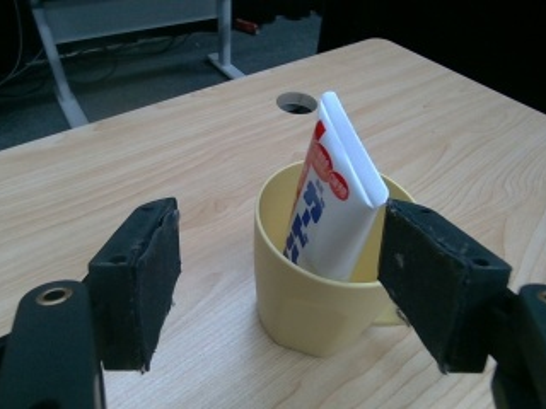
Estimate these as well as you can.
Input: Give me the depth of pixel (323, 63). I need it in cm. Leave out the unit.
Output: 52.3
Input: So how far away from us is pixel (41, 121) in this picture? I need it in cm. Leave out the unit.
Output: 135.2
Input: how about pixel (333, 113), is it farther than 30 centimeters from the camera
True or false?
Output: false
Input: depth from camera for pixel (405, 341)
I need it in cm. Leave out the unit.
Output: 25.4
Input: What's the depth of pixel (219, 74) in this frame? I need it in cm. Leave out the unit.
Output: 170.0
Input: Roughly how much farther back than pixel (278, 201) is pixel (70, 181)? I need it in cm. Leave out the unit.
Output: 10.3
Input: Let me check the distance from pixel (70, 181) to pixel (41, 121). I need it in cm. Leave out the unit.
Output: 128.1
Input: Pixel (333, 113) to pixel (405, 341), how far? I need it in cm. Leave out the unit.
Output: 18.0
